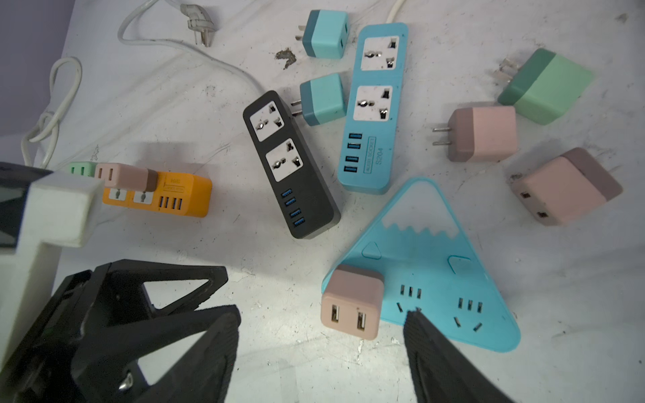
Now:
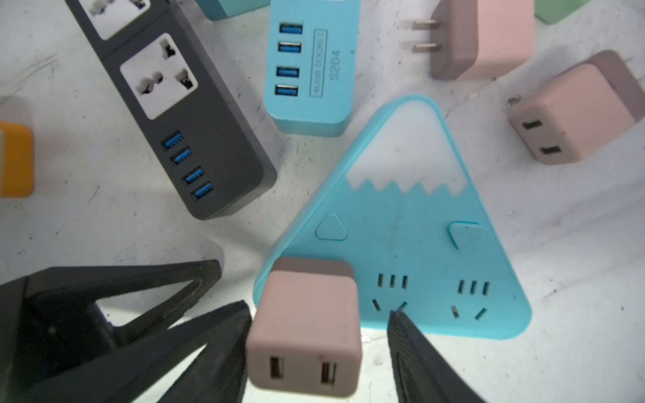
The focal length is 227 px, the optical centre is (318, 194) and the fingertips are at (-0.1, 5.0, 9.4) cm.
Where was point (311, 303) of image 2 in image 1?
[355, 287]
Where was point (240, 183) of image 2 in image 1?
[320, 219]
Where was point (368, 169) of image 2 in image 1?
[394, 217]
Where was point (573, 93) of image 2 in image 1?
[550, 177]
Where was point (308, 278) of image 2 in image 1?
[355, 276]
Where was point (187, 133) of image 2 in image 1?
[295, 189]
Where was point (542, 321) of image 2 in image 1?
[553, 358]
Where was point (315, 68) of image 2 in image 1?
[367, 157]
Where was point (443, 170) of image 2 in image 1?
[442, 222]
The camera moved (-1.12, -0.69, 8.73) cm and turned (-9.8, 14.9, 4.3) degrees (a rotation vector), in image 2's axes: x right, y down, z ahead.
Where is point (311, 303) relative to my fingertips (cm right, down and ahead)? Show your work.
Match in image 1: (355, 287)
Lens distortion: small
Corrected for the turn = (355, 287) rotated by (9.8, -14.9, -4.3) degrees = (300, 243)
Parallax in y = 243 - 303 = -60 px
Pixels from centre = 243 - 194 = 49 px
Depth = (focal length × move down - pixels from centre × move ahead) / parallax = (227 × (-0.69) - 49 × 8.73) / (-60) = (-156.63 - 427.77) / (-60) = -584.4 / (-60) = 9.7 cm
Right of the camera ≈ -0.3 cm
Down from the camera ≈ 4.4 cm
Offset = (right, down, depth) - fingertips = (-0.3, 4.4, 9.7) - (-0.1, 5.0, 9.4) = (-0.2, -0.6, 0.3) cm
If I closed now, would that point be between the fingertips? maybe
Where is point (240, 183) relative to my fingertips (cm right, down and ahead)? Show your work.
Match in image 1: (320, 219)
Lens distortion: small
Corrected for the turn = (320, 219) rotated by (9.8, -14.9, -4.3) degrees = (260, 182)
Parallax in x = 260 - 240 = 20 px
Pixels from centre = 260 - 318 = -58 px
Depth = (focal length × move right - pixels from centre × move ahead) / parallax = (227 × (-1.12) - (-58) × 8.73) / 20 = (-254.24 - (-506.34)) / 20 = 252.1 / 20 = 12.6 cm
Right of the camera = (x - centre x) × depth / focal length = (240 - 318) × 12.6 / 227 = -4.3 cm
Down from the camera = (y - centre y) × depth / focal length = (183 - 194) × 12.6 / 227 = -0.6 cm
Offset = (right, down, depth) - fingertips = (-4.3, -0.6, 12.6) - (-0.1, 5.0, 9.4) = (-4.2, -5.6, 3.2) cm
If I closed now, would that point be between the fingertips? no
